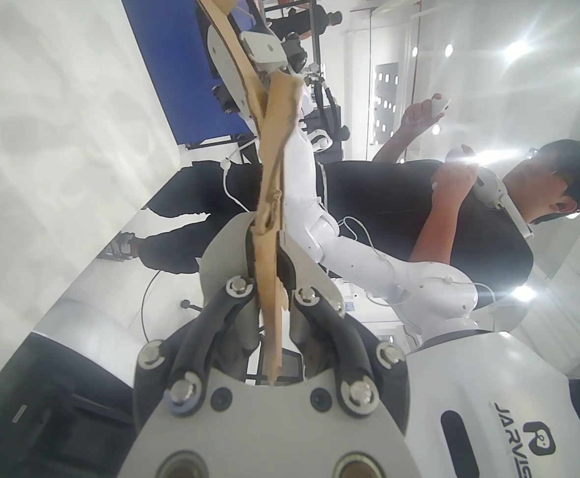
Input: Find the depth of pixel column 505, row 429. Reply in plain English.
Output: The distance between the lens and pixel column 505, row 429 is 23.1 cm.
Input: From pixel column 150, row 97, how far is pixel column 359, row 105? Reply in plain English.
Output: The vector from pixel column 150, row 97 to pixel column 359, row 105 has a length of 682.3 cm.
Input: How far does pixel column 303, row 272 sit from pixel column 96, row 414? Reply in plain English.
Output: Pixel column 303, row 272 lies at a distance from pixel column 96, row 414 of about 86.6 cm.
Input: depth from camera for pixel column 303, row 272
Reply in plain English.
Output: From the viewpoint of this photo, pixel column 303, row 272 is 10.4 cm away.
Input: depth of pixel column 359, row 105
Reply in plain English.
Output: In camera coordinates, pixel column 359, row 105 has a depth of 610.3 cm.
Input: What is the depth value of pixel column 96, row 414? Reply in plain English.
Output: Relative to the camera, pixel column 96, row 414 sits at a depth of 58.0 cm.
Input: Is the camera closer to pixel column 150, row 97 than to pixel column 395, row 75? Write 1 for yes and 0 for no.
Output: 1
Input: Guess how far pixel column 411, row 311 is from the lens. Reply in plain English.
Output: Looking through the camera, pixel column 411, row 311 is about 45.8 cm away.
